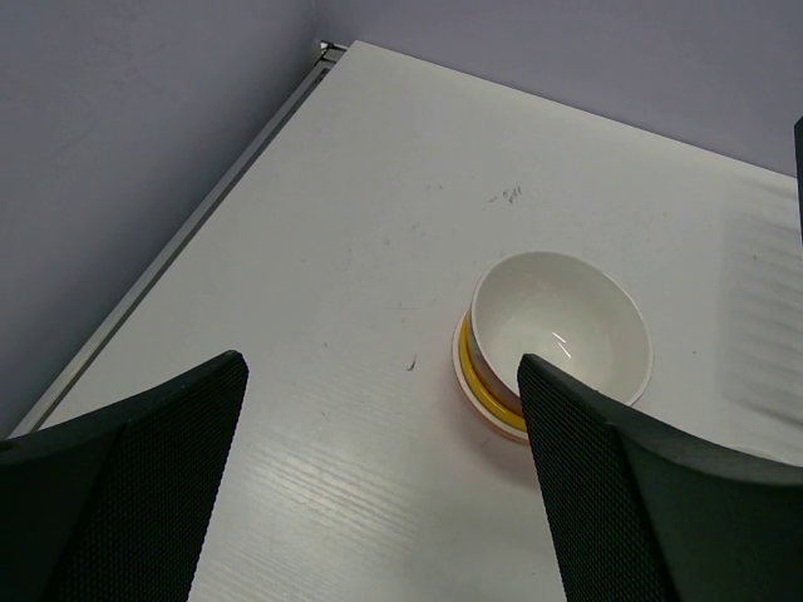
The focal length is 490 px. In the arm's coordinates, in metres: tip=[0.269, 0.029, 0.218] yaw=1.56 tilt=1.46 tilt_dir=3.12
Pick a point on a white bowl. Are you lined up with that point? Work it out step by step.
White bowl: pixel (550, 306)
Where the gripper would land if lowered vertically: (358, 502)
Error right in the image ≈ 0.123 m
Error up in the image ≈ 0.118 m
Image right, in the arm's axes = (cos(yaw), sin(yaw)) = (cos(1.56), sin(1.56)) = (0.011, 1.000)
Image up, in the arm's axes = (-sin(yaw), cos(yaw)) = (-1.000, 0.011)
Move = error right × image right + error up × image up = 0.123 × (0.011, 1.000) + 0.118 × (-1.000, 0.011) = (-0.117, 0.124) m
New position = tip + move = (0.269, 0.029) + (-0.117, 0.124) = (0.152, 0.153) m
Distance to move = √((-0.117)² + 0.124²) = 0.170 m
Lined up (within 0.02 m)? 0.170 ≥ 0.02, so no
